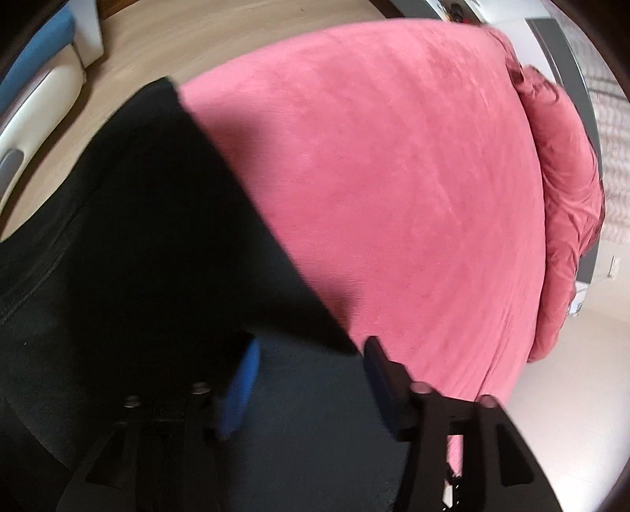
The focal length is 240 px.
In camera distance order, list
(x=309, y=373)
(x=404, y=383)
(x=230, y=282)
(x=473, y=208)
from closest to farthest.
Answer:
(x=404, y=383)
(x=230, y=282)
(x=309, y=373)
(x=473, y=208)

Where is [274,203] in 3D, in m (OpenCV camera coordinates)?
(-0.016, -0.032, 0.104)

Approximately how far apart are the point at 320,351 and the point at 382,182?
0.10 meters

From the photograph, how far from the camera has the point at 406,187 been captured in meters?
0.14

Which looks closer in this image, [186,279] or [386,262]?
[186,279]

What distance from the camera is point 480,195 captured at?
195mm

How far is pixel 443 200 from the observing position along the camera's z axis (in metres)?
0.16

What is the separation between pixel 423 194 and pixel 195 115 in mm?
146

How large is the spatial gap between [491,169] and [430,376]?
247 millimetres

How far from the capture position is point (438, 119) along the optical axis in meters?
0.15

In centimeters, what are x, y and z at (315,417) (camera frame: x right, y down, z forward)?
(0.4, 9.1, 13.6)

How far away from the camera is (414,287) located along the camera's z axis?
159 mm

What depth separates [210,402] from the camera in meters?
0.07

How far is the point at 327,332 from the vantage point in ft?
0.43

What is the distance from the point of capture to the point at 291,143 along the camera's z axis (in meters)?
0.10

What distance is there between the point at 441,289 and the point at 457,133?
14.6 centimetres

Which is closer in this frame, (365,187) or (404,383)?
(404,383)

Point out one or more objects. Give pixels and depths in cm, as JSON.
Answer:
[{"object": "pink bed cover", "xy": [394, 177], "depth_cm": 13.3}]
